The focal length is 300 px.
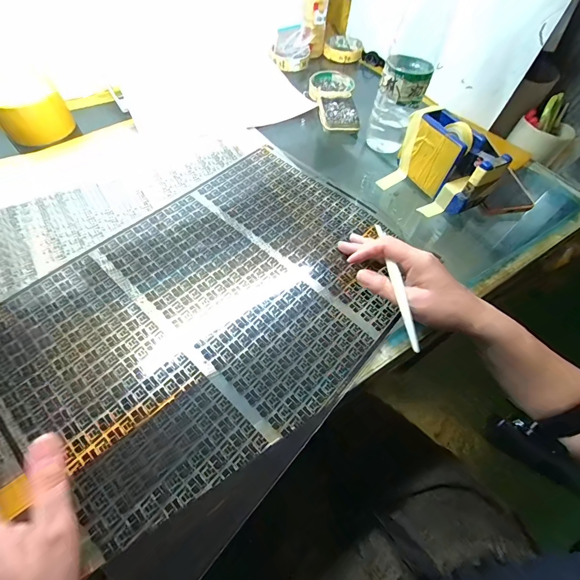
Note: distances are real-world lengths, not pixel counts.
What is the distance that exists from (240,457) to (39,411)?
0.17 meters

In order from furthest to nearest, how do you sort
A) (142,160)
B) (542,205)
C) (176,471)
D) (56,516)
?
(542,205)
(142,160)
(176,471)
(56,516)

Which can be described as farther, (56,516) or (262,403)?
(262,403)

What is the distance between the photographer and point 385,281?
1.021 feet

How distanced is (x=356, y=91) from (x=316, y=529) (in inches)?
33.24

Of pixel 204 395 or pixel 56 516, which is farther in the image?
pixel 204 395

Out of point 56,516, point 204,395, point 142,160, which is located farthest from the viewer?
point 142,160

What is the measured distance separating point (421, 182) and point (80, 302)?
458 mm

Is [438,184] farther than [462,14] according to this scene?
No

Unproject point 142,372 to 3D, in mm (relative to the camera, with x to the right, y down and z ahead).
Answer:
(-134, 75, 275)

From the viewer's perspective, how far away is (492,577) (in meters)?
0.29

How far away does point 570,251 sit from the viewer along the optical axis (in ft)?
1.38

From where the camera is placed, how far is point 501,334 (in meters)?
0.29

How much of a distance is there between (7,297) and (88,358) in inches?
4.81

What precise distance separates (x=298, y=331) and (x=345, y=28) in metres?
0.77

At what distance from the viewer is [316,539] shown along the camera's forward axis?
1.237ft

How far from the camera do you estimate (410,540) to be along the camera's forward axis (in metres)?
0.33

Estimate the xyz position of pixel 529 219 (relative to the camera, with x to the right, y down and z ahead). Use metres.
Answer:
(0.426, -0.125, 0.538)

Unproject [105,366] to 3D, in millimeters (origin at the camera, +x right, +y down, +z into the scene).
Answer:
(-168, 70, 275)

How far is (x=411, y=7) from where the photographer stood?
560mm

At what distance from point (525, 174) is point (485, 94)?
152 millimetres

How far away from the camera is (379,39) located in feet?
2.14

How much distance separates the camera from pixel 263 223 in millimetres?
381
